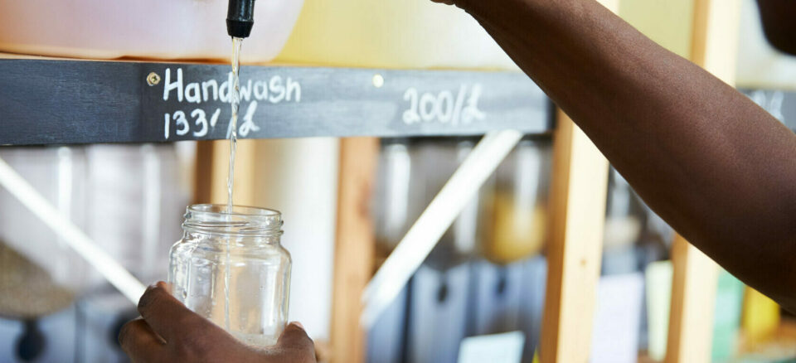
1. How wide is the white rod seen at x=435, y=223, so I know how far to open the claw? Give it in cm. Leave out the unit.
2.8
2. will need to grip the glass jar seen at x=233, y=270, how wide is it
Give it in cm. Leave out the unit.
7.6
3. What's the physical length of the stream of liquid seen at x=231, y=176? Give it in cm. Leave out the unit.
19.0
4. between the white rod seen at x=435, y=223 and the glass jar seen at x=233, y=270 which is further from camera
white rod
